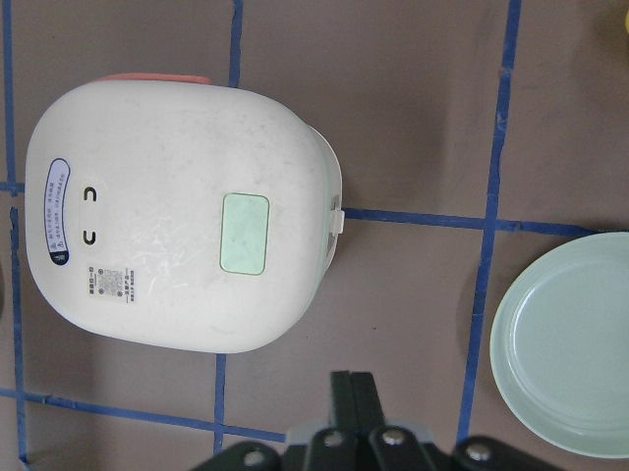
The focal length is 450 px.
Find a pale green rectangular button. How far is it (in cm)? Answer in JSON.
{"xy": [246, 211], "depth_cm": 25.0}
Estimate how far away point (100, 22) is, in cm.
44.4
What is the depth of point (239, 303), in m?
0.26
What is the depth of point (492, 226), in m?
0.41
